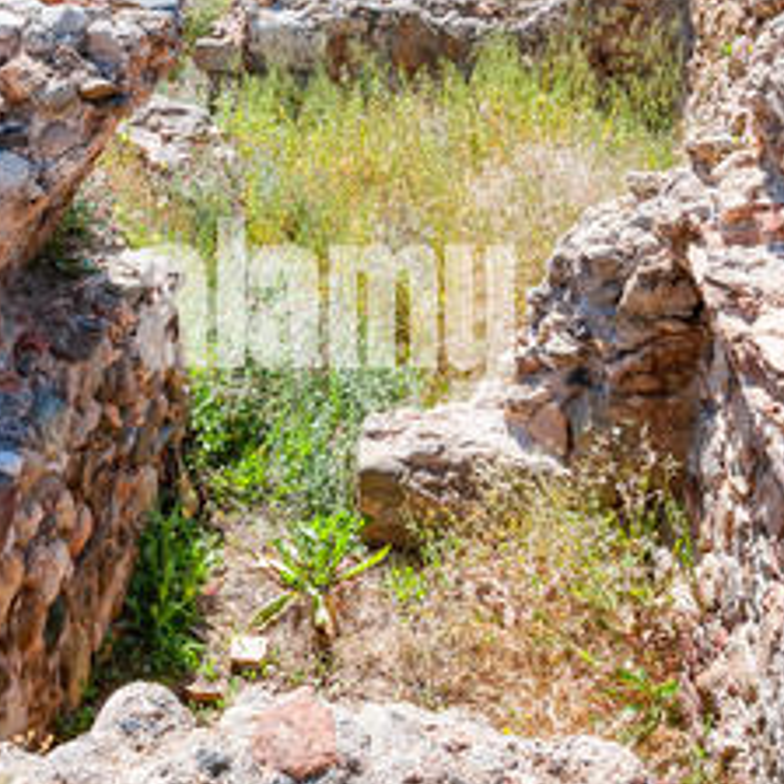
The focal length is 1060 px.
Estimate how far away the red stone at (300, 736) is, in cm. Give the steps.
Edge pixels: (298, 689), (298, 783)
True size ~ 15.3 cm
Apparent size = 783 - 689 = 94 px
Depth = focal length * true size / apparent size = 1060 * 15.3 / 94 = 172.5 cm
